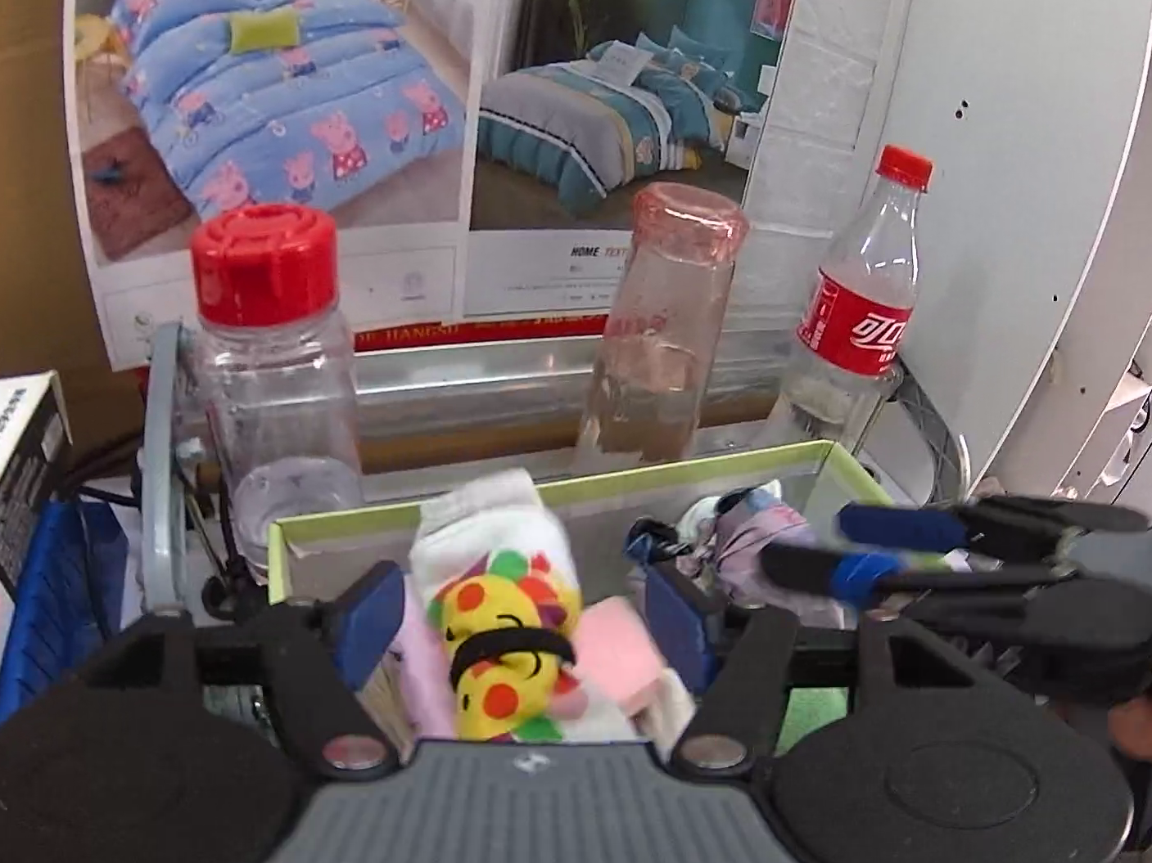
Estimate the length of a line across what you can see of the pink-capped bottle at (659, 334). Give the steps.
Actual size ≈ 5.4 cm
Opposite edges: (606, 321), (717, 348)
Apparent size = √((717 − 606)² + (348 − 321)²) = 114 px
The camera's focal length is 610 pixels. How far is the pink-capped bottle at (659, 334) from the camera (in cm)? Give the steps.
Depth = focal length × actual size / apparent size = 610 × 5.4 / 114 = 28.9 cm
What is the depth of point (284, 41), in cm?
21.7
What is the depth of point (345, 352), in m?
0.23
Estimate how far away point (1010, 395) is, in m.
0.32
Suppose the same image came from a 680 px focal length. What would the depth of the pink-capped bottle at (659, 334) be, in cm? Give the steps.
Depth = focal length × actual size / apparent size = 680 × 5.4 / 114 = 32.2 cm
